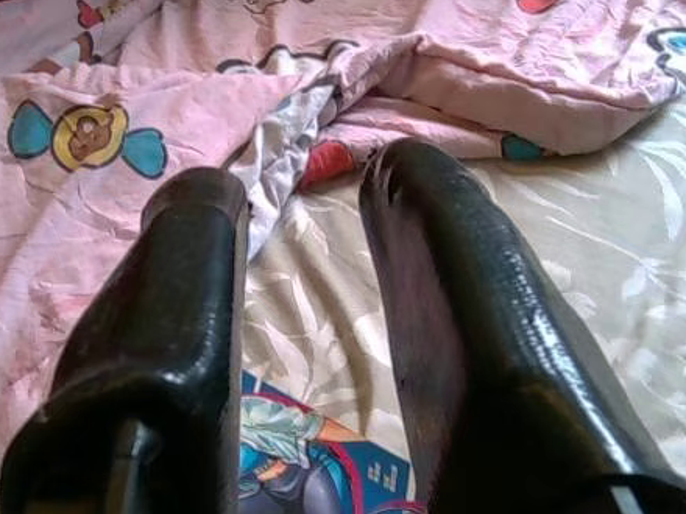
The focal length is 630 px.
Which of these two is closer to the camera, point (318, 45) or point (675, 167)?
point (675, 167)

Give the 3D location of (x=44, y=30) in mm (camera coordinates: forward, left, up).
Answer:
(706, 346, 262)

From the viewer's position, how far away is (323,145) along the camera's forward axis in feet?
1.931

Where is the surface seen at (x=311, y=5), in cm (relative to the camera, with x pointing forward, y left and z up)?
(80.0, 4.2, 31.8)

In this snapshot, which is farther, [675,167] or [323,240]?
[675,167]

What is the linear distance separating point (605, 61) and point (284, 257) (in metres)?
0.447

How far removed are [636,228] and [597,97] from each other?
131 mm

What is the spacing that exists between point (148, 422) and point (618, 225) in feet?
1.887

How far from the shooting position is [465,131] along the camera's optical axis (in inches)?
24.52

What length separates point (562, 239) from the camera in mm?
562

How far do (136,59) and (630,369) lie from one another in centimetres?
57.3

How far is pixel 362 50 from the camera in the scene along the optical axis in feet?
2.035

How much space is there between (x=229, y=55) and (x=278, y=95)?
12.8 cm

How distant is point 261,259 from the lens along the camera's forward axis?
0.524 metres

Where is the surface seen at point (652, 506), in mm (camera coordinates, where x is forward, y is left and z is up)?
(72, -35, -29)

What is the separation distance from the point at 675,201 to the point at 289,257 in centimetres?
36.7

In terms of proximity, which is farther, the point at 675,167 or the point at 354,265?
the point at 675,167

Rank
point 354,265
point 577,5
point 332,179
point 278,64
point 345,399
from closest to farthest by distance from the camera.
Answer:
point 345,399
point 354,265
point 332,179
point 278,64
point 577,5

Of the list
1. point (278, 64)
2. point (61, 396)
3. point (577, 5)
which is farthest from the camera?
point (577, 5)

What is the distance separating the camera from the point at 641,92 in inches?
24.22

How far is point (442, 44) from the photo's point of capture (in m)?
0.637

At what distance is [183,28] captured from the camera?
0.748m

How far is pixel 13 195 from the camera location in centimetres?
50.1
